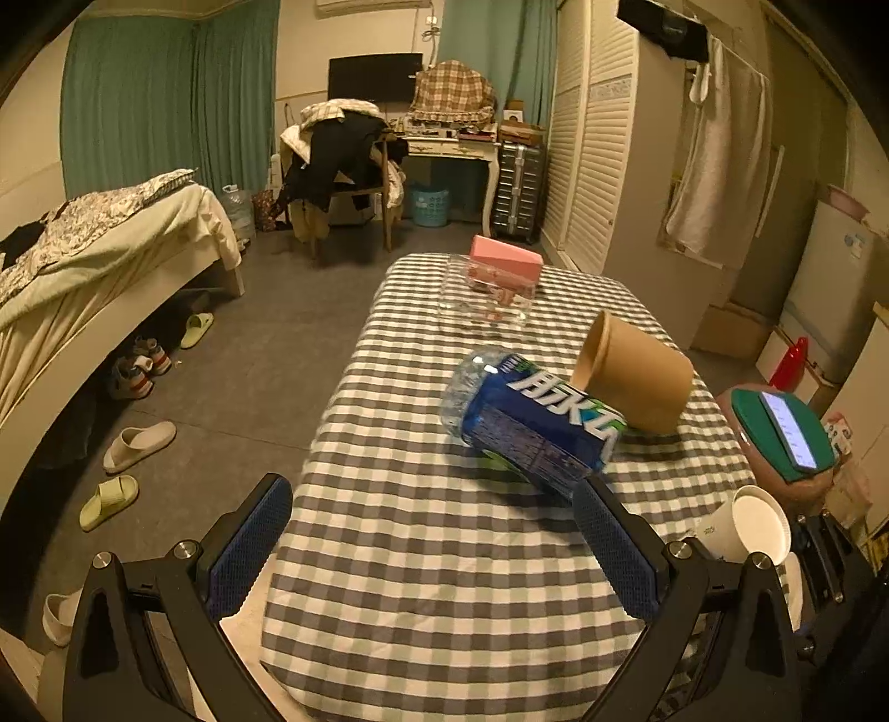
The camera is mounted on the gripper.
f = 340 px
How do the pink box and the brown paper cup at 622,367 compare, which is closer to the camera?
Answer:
brown paper cup
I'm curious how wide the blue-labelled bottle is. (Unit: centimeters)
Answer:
6.2
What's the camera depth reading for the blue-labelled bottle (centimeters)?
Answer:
19.3
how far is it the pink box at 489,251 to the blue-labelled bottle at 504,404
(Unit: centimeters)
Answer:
28.5
